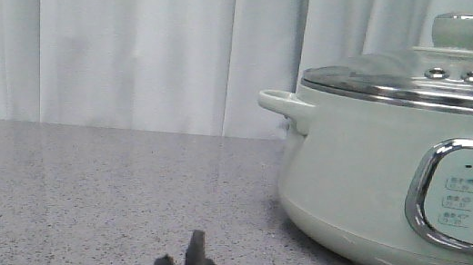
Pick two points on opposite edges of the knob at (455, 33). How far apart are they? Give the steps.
True size ~ 2.7 cm
Edges: (455, 13), (455, 47)
Size in the image = 47 - 13 = 34 px
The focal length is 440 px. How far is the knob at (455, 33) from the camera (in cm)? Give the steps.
Depth = focal length * true size / size in the image = 440 * 2.7 / 34 = 34.9 cm
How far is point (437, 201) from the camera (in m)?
0.29
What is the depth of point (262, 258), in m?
0.36
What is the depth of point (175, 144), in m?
0.70
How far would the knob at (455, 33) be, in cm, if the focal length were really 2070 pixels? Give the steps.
Depth = focal length * true size / size in the image = 2070 * 2.7 / 34 = 164.4 cm
